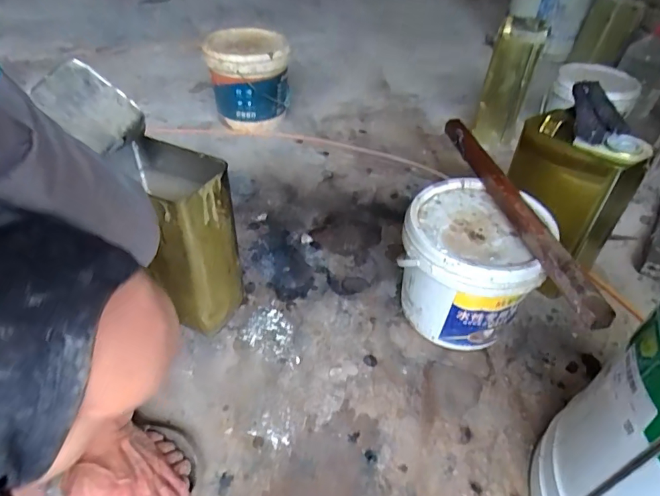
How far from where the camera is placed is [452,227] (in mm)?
621

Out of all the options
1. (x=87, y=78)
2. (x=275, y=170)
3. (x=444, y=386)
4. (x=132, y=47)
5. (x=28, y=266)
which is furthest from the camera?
(x=132, y=47)

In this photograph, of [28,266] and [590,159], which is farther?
[590,159]

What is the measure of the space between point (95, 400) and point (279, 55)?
97.8cm

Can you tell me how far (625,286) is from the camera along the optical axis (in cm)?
77.3

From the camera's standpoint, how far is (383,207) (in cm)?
93.2

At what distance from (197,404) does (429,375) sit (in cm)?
33.0

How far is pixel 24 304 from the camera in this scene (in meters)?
0.20

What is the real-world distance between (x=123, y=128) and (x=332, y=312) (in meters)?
0.40

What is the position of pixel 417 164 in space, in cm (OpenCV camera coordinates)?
(20.4, -19.3, 103.3)

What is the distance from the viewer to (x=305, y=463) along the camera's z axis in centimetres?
56.0

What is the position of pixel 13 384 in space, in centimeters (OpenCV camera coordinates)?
(-13.7, 5.9, 19.4)

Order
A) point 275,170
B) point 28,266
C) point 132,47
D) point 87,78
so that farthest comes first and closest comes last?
point 132,47
point 275,170
point 87,78
point 28,266

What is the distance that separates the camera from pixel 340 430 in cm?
59.1

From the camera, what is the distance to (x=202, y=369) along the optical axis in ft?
2.13

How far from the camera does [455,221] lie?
0.62 metres

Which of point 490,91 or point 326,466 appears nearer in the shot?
point 326,466

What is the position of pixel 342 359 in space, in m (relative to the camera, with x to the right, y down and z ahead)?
(0.019, 0.167, 0.666)

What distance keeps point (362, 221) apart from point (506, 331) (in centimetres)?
34.7

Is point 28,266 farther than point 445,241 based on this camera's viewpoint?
No

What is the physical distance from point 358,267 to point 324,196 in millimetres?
223

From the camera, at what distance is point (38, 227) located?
22.8 centimetres

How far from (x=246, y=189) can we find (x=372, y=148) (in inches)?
13.00
